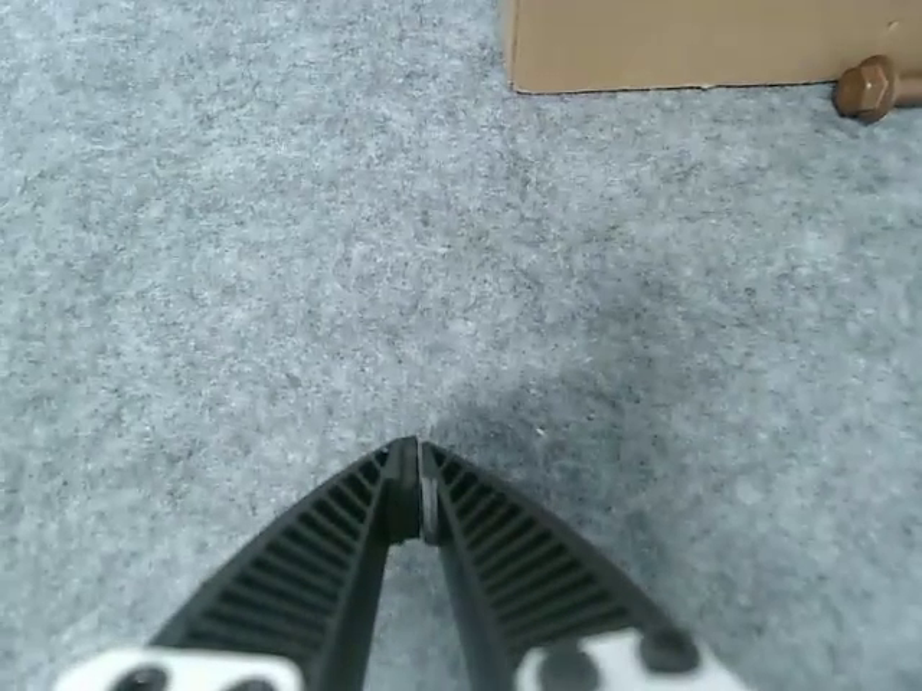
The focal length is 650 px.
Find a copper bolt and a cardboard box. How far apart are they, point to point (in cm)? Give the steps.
Copper bolt: pixel (872, 87), depth ≈ 20.9 cm
Cardboard box: pixel (565, 43), depth ≈ 20.9 cm
Gap across the image ≈ 10.0 cm
Depth gap = 20.9 - 20.9 = 0.0 cm
Total distance = √(gap across the image² + depth gap²) = √(10.0² + 0.0²) = 10.0 cm
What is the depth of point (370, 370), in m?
0.184
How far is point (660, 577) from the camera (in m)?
0.161
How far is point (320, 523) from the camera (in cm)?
10.3
